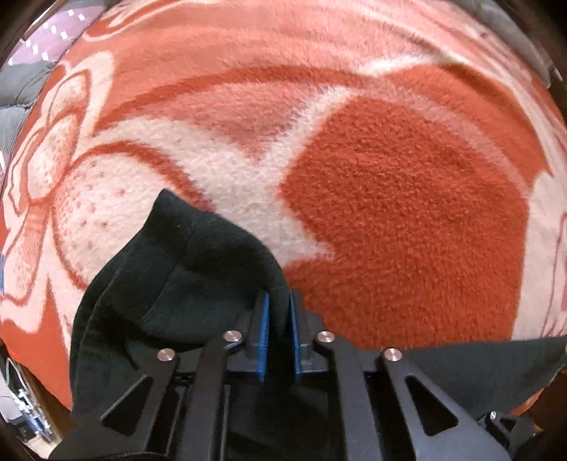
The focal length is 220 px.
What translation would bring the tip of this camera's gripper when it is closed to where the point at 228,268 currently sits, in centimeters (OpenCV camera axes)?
(-3.1, -1.6, 0.4)

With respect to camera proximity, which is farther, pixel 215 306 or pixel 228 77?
pixel 228 77

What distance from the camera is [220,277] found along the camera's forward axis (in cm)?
13.6

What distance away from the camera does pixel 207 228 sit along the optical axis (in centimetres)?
13.3

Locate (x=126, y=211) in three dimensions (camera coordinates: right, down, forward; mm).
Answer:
(-160, -30, 189)

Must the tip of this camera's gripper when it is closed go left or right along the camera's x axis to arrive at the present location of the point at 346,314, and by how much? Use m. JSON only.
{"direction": "right", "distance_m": 0.056}

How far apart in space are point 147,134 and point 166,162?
5.5 centimetres

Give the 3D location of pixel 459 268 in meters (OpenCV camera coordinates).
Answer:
(0.181, 0.029, 0.162)

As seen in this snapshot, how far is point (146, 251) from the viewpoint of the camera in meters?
0.133

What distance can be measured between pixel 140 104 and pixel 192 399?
307 mm

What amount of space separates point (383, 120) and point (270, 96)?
116mm

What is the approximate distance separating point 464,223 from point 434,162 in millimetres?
70

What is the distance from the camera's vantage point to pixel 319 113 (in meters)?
0.183

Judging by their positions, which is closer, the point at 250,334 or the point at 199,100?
the point at 250,334

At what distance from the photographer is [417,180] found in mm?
172

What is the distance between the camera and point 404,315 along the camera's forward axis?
0.163 m

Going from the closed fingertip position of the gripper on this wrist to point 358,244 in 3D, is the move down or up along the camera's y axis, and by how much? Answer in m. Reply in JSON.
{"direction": "up", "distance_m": 0.031}

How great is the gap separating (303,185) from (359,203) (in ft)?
0.160

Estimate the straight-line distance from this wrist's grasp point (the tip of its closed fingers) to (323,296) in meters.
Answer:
0.054

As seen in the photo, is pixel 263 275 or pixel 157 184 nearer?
pixel 263 275

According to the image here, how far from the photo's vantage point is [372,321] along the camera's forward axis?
16.5cm

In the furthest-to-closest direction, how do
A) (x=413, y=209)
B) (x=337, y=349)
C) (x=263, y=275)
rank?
(x=413, y=209)
(x=263, y=275)
(x=337, y=349)

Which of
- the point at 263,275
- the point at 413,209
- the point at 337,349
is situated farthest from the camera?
the point at 413,209

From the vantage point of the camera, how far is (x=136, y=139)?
0.639 ft

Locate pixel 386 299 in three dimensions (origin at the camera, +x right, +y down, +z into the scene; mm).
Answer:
(92, 51, 166)

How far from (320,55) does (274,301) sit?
269mm

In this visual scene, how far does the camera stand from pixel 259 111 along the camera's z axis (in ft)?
0.614
